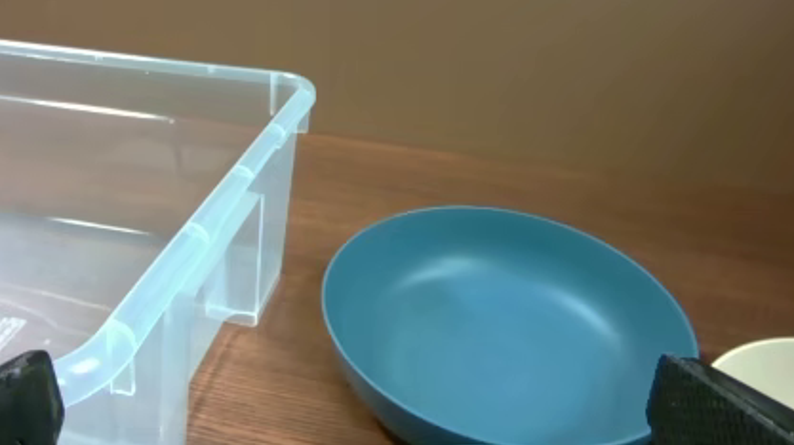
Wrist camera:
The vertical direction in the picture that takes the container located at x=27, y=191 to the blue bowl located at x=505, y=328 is down.
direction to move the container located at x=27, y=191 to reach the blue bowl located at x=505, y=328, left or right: right
